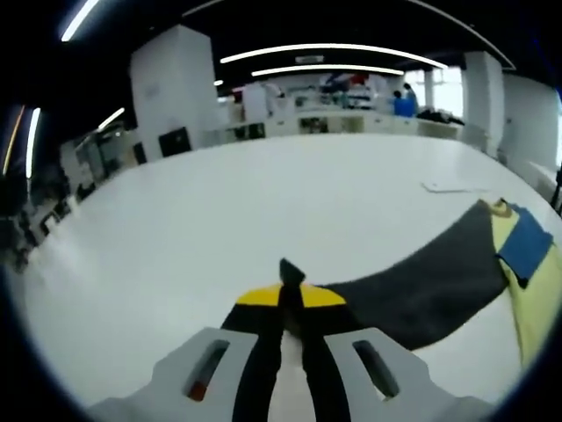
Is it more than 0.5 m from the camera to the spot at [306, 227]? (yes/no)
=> No.
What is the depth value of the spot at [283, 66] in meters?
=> 4.70 m.
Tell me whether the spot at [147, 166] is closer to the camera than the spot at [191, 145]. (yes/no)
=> Yes.
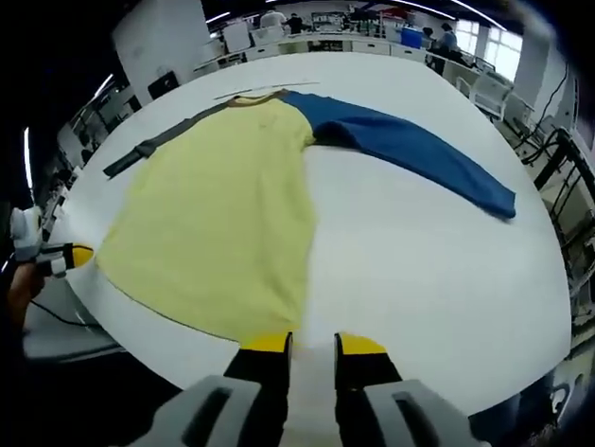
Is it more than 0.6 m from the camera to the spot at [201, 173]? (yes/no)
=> No.
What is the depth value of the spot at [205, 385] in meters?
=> 0.04 m.
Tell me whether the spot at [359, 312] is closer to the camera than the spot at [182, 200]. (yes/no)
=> Yes.
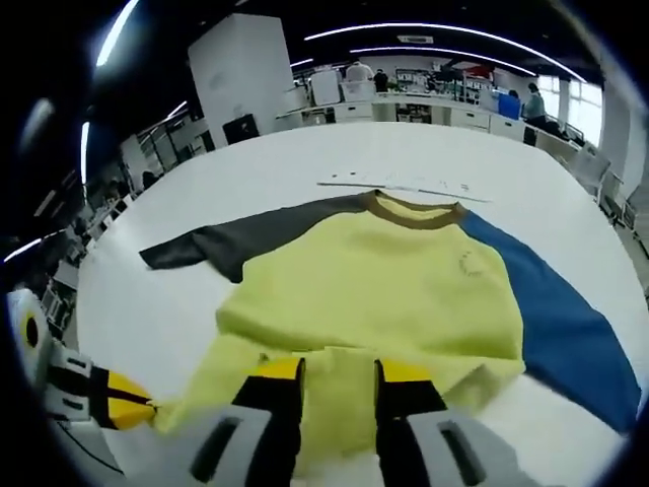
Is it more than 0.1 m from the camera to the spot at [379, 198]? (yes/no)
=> Yes.
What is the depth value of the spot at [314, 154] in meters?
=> 0.51 m.
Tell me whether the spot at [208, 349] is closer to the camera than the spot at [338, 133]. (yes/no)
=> Yes.
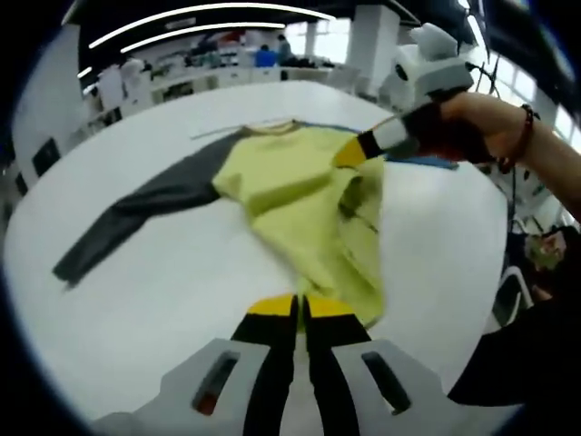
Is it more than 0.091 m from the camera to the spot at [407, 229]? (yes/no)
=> Yes.
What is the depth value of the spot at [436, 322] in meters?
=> 0.13 m.
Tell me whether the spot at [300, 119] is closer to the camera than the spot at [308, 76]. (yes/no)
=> Yes.
